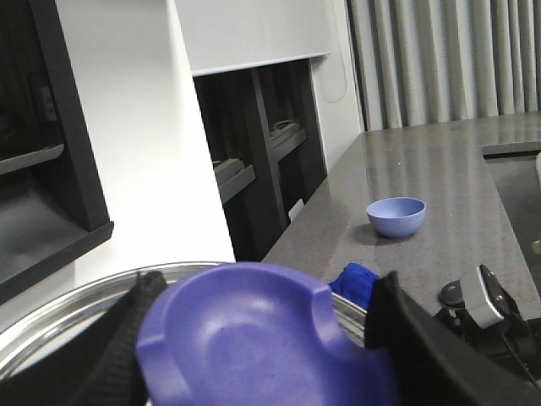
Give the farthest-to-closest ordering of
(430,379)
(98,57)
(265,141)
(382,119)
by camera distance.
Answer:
(382,119) > (265,141) > (98,57) > (430,379)

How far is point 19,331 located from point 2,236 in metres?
0.294

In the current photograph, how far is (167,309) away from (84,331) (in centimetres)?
1.6

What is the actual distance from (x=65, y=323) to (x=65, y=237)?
0.313 metres

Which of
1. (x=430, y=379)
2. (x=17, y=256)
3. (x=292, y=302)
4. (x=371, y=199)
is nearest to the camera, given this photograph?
(x=430, y=379)

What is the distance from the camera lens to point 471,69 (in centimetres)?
216.5

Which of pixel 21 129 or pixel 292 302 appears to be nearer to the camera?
pixel 292 302

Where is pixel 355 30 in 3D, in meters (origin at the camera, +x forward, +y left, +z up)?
(2.300, -0.465, 0.846)

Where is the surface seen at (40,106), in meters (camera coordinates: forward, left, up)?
(0.442, 0.243, 0.082)

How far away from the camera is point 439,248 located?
0.942 meters

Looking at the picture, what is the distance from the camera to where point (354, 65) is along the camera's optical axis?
2356 millimetres

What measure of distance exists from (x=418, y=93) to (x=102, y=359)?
7.989 feet

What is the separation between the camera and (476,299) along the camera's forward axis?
1.238 ft

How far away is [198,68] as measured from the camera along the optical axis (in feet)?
3.443

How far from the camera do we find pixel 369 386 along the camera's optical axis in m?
0.085

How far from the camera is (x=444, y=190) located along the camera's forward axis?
1280mm

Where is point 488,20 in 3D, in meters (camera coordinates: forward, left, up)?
(2.032, -1.055, 0.794)

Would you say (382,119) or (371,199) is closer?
(371,199)

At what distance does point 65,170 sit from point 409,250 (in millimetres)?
754

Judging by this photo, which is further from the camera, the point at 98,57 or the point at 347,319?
the point at 98,57

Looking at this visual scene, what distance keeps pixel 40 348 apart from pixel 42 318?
12 mm

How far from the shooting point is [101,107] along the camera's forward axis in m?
0.593

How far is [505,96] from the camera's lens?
211.9cm
